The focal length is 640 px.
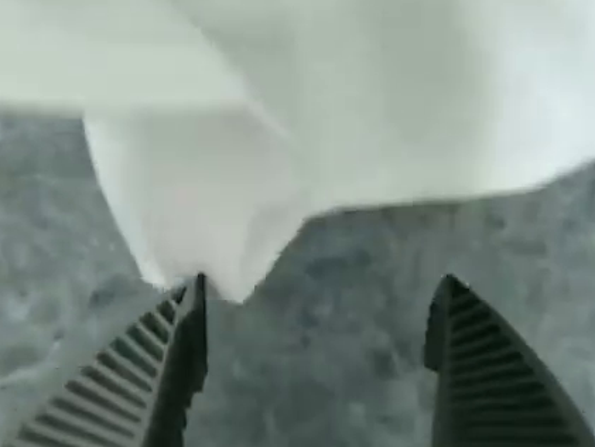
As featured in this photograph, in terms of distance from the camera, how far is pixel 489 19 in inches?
5.17

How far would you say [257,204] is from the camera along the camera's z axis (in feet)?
0.473

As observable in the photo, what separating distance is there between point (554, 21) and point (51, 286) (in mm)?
125

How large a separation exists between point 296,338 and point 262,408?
0.022 m

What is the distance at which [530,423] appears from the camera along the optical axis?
0.091 m

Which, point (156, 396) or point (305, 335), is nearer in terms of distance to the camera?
point (156, 396)

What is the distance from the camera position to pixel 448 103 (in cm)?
13.8

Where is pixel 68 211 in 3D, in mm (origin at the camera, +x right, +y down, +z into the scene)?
(-51, -3, 141)

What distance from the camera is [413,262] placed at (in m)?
0.154

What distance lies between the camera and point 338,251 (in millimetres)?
151

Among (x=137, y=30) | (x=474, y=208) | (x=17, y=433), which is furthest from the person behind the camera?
(x=474, y=208)

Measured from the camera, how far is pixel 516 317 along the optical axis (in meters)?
0.163

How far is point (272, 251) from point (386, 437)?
65 millimetres

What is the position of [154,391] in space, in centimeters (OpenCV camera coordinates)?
(-2.1, 2.5, 9.6)

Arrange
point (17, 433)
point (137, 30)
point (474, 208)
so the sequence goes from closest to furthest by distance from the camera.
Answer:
point (17, 433) < point (137, 30) < point (474, 208)

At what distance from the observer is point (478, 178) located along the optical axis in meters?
0.146

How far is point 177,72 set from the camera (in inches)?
5.01

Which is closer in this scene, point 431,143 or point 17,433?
point 17,433

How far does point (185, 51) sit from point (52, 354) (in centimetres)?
8.1

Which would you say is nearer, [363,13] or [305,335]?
[363,13]

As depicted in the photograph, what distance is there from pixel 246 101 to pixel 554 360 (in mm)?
104

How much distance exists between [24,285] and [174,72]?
0.062 meters

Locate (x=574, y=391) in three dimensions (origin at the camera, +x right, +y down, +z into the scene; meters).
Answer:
(0.072, 0.044, 0.175)
